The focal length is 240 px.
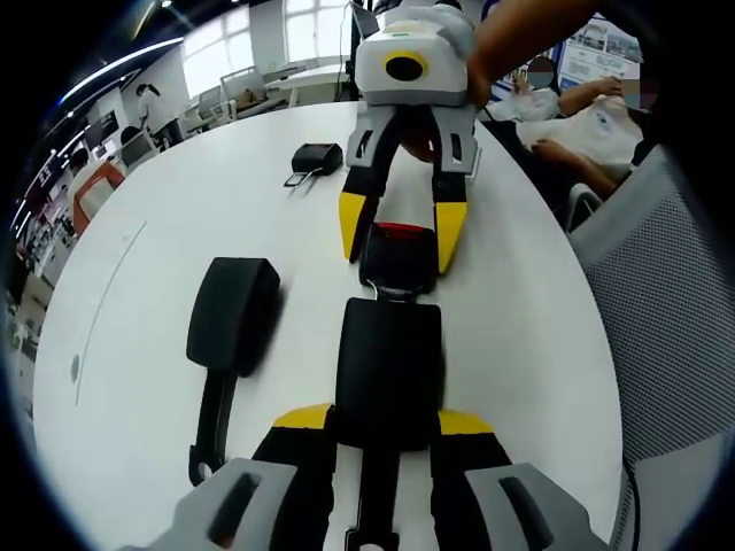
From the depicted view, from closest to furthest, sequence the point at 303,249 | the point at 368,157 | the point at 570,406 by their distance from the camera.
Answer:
the point at 570,406 → the point at 368,157 → the point at 303,249

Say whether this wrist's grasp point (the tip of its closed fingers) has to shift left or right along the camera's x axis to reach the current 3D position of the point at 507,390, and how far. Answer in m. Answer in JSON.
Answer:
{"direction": "right", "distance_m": 0.075}

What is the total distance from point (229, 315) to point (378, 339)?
0.293 feet

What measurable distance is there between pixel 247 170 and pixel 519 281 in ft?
1.16

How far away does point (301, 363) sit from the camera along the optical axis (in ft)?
0.45

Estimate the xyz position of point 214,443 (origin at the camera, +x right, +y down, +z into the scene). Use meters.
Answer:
(-0.099, 0.087, 0.102)

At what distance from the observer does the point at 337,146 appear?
0.24 metres

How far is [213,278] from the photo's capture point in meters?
0.14

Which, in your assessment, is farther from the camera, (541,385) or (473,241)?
(473,241)

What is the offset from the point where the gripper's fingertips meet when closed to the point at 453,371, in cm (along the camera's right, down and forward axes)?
(4.0, -1.5, 2.0)

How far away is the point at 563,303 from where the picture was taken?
16.1 centimetres

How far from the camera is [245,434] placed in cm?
11.2

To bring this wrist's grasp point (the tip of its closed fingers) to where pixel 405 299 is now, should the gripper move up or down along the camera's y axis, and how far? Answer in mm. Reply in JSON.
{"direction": "up", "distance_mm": 58}

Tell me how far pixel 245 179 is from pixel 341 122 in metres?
0.23

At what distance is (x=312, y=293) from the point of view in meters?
0.16

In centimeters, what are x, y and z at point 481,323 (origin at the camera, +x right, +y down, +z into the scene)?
(6.8, 1.6, 15.3)

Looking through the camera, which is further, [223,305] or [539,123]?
[539,123]

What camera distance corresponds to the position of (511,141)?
0.70 m

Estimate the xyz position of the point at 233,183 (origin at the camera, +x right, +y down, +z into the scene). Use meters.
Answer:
(-0.192, -0.152, 0.254)

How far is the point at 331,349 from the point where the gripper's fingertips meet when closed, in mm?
51

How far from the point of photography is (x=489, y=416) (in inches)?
4.74

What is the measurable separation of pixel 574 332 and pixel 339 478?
0.19m

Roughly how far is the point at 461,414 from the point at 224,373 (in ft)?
0.43

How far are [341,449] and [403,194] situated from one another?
0.22m

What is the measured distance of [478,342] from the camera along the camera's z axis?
145mm

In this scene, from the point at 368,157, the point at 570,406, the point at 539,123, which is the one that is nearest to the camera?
the point at 570,406

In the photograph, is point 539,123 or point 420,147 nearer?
point 420,147
